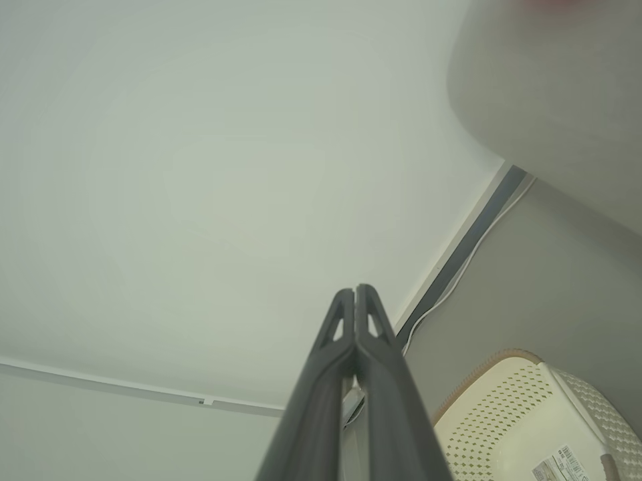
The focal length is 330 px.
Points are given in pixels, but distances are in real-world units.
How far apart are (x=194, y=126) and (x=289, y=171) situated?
0.594 feet

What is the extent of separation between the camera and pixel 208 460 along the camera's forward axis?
849mm

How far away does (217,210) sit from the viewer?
2.324 ft

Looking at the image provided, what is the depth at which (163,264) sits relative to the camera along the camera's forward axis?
0.757 m

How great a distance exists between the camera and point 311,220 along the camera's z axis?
731 millimetres

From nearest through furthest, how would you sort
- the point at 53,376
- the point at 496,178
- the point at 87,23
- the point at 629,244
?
the point at 629,244, the point at 87,23, the point at 496,178, the point at 53,376

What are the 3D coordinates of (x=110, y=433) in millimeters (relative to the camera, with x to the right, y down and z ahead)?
(-524, 481, 821)

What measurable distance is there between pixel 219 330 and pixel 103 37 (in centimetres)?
62.4

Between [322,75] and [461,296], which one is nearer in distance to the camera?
[322,75]

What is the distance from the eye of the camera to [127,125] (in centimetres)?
62.6

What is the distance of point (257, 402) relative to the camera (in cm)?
98.8

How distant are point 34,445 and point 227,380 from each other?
0.433 meters

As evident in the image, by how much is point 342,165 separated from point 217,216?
0.276 m

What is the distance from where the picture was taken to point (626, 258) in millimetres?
441

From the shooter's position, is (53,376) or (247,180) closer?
(247,180)

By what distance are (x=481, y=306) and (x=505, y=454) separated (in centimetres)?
29.3

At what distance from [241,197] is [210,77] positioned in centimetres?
21.4

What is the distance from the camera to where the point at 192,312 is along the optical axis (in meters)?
0.820

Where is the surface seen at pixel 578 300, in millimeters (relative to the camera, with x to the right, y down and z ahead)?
(416, 96, 490)

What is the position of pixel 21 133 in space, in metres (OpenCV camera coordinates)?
(-0.520, -0.184, 0.621)

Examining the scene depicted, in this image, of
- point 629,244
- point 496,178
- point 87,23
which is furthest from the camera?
point 496,178

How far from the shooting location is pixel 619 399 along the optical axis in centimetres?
38.3

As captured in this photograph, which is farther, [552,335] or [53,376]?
[53,376]
